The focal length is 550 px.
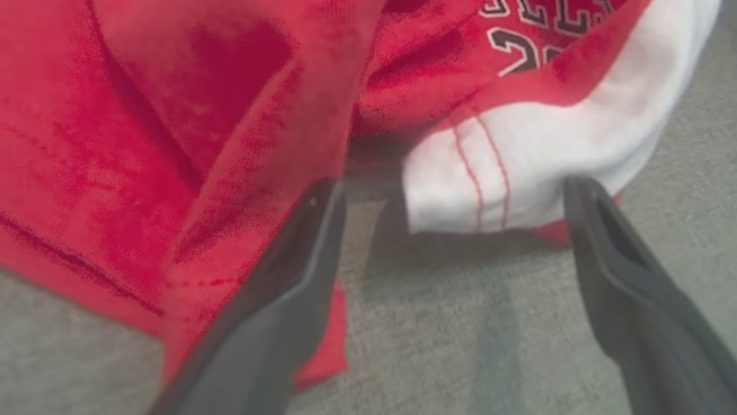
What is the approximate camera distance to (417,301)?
0.417ft

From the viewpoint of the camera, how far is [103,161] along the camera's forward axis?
11.3 cm

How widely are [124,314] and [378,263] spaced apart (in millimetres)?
50

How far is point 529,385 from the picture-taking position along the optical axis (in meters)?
0.131

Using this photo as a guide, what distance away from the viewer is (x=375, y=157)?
0.142 metres

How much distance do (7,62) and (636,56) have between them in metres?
0.128

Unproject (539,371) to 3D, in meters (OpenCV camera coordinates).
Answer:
(0.041, 0.040, 0.133)

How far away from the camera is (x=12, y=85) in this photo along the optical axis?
11.3cm

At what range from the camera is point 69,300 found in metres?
0.105

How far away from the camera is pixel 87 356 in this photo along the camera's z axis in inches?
4.01

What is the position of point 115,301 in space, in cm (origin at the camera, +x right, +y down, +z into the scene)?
(-4.4, 1.6, 10.7)

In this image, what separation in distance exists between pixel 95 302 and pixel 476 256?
0.081 meters

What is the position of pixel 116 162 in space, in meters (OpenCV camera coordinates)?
(-0.048, -0.009, 0.114)

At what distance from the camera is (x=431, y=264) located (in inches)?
5.22

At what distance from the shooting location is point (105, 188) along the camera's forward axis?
111mm
